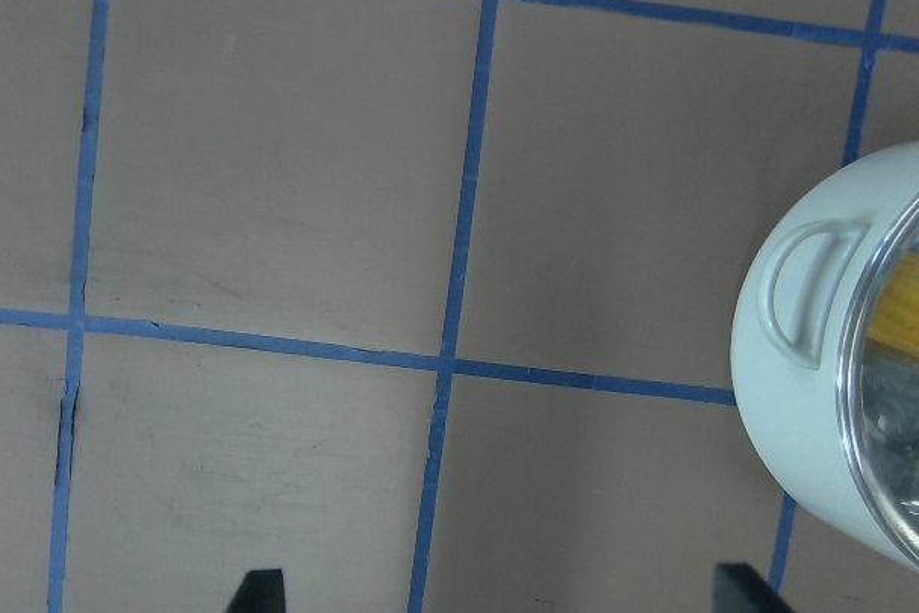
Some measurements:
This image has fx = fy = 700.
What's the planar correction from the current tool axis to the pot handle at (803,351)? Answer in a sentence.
The lateral and vertical move bringing the gripper in line with the pot handle at (803,351) is 0.172 m right and 0.026 m up.
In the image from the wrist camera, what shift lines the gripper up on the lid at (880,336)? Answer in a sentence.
In the wrist camera view, aligning the jaws with the lid at (880,336) takes a move of 0.236 m right and 0.030 m up.
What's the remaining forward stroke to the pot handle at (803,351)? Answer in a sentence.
To be level with the pot handle at (803,351), the gripper must still advance 0.196 m.
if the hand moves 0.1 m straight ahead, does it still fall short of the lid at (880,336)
yes
